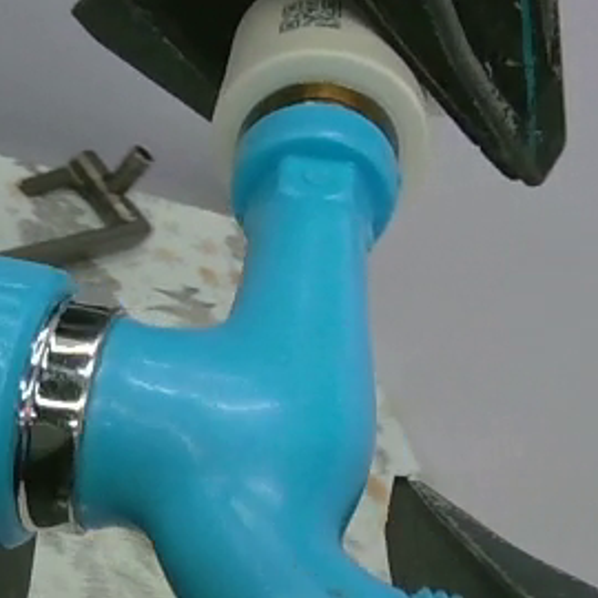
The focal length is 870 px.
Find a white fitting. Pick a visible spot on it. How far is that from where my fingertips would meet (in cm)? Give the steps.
Where the fingertips would meet: at (209, 504), depth ≈ 14.9 cm
White fitting: at (297, 38), depth ≈ 14.0 cm
Ahead = object depth - fingertip depth = 14.0 - 14.9 = -0.9 cm
Right of the fingertips ≈ 1.4 cm
Down from the fingertips ≈ -7.7 cm
Straight-line distance = √(ahead² + right² + down²) = √((-0.9)² + 1.4² + (-7.7)²) = 7.9 cm
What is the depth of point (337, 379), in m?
0.11
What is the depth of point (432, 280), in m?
0.76
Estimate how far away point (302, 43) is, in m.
0.14
